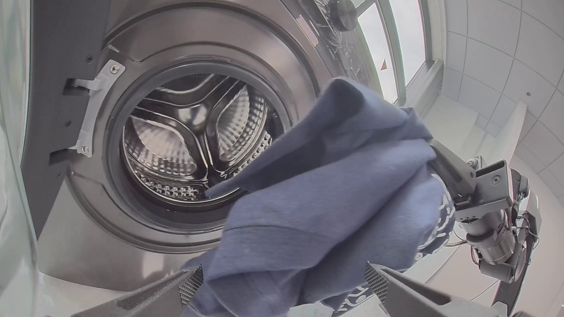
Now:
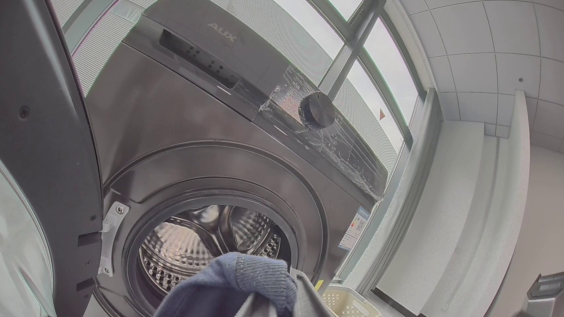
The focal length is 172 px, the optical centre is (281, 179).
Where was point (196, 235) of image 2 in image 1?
[178, 139]
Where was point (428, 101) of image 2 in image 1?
[433, 71]
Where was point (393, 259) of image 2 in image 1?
hidden
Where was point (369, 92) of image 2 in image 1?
[378, 39]
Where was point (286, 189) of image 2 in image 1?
[294, 80]
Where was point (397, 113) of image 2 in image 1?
[399, 70]
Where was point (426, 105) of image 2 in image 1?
[429, 73]
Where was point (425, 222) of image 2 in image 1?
hidden
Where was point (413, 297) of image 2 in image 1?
hidden
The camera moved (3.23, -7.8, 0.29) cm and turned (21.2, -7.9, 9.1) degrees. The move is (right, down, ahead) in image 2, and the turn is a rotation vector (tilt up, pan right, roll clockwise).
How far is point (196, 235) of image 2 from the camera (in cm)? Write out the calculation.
In image 1: (178, 139)
Lens distortion: too large to triangulate
Estimated depth ≈ 51.0 cm
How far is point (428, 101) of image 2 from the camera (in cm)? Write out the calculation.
In image 1: (433, 71)
Lens distortion: too large to triangulate
Estimated depth ≈ 177.1 cm
